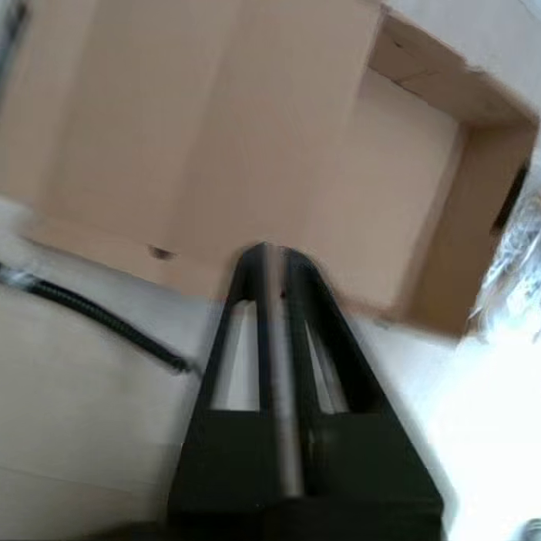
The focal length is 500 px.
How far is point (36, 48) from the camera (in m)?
0.57
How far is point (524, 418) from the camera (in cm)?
100.6
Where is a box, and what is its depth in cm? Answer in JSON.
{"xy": [228, 123], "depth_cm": 59.0}
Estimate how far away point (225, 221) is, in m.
0.60
